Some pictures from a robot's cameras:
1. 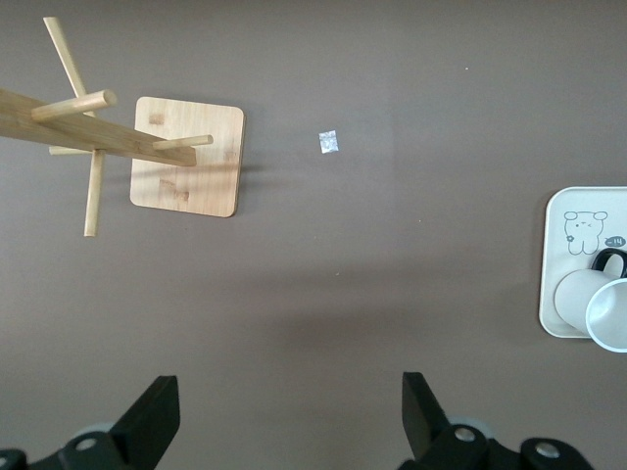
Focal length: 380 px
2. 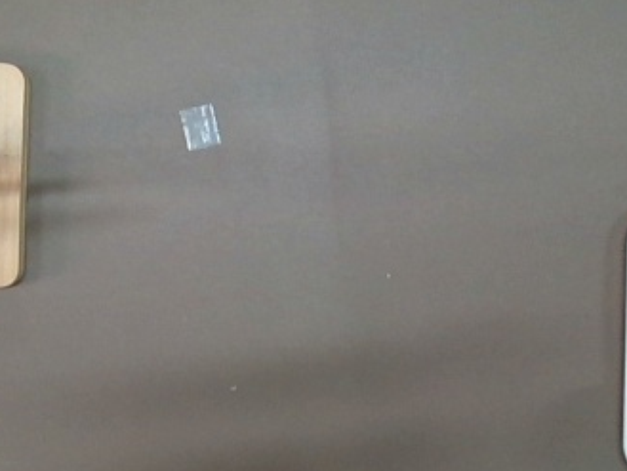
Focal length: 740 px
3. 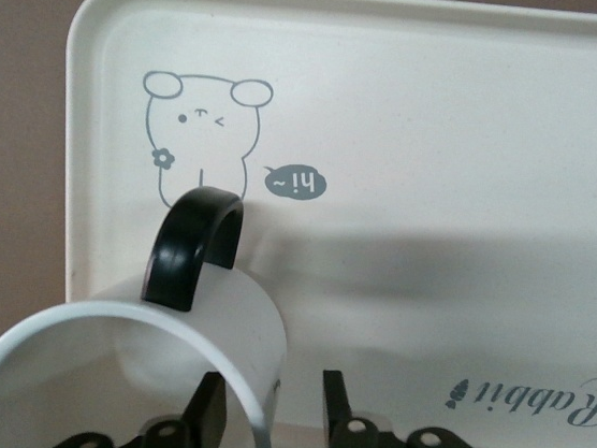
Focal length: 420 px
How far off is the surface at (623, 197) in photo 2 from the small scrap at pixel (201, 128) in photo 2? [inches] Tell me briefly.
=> Around 12 inches, point to point.
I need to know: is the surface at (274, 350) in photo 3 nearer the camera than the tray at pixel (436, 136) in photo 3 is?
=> yes
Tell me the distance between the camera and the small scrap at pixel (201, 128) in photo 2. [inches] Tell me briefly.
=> Somewhere near 21 inches.
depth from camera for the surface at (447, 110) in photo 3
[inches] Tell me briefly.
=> I'd say 7 inches.
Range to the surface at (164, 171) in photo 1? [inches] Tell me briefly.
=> 22 inches, roughly.
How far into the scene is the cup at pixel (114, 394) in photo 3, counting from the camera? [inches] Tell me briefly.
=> 7 inches or so.
